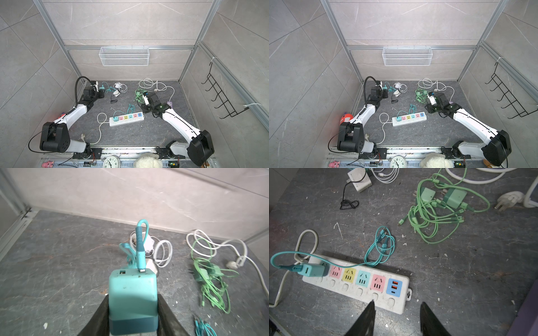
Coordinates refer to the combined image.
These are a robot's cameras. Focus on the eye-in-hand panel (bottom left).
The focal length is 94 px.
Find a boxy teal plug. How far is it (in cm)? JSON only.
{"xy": [132, 284], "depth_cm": 7.6}
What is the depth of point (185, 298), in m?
0.305
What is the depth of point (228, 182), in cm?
34.1
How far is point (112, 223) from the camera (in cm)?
39.9
